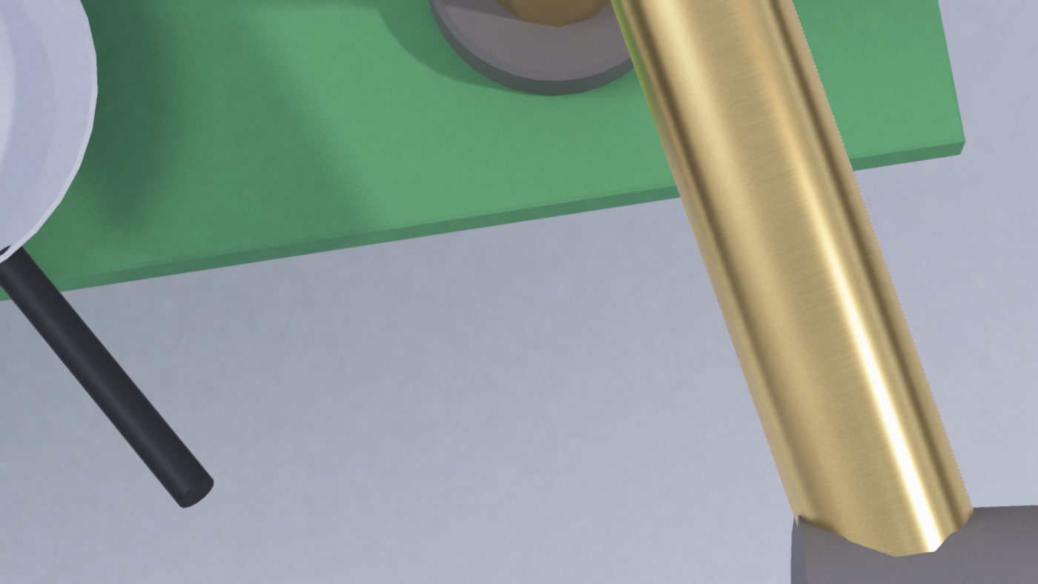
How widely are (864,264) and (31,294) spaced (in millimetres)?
468

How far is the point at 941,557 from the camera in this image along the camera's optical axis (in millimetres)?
1784

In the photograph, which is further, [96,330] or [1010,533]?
[96,330]

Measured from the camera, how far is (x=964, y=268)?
2.87m

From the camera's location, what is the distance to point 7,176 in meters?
2.08

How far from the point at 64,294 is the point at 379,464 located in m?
0.27

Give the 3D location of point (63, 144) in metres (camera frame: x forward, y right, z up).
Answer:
(2.064, -0.243, 0.078)

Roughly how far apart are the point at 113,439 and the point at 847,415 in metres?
1.15

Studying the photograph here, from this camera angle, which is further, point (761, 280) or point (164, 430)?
point (164, 430)

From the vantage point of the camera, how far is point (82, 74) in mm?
2059

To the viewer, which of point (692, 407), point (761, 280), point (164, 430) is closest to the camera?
point (761, 280)

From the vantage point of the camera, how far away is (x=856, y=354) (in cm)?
178.7

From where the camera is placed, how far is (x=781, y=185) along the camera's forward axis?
1788mm

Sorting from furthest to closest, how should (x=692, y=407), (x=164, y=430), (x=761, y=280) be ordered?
(x=692, y=407), (x=164, y=430), (x=761, y=280)

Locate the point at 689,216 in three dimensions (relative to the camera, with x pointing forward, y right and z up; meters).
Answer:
(1.821, 0.080, 0.035)

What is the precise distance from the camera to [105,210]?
6.817 ft

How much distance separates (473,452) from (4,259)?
0.86 m

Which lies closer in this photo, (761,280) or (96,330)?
(761,280)

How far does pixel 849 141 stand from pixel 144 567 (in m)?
0.90

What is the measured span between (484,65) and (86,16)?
21.3cm

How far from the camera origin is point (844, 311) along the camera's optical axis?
1788 millimetres

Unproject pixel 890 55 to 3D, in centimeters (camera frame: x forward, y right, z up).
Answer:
(210.0, 20.1, 12.8)

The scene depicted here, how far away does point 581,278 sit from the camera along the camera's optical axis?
287.2 centimetres
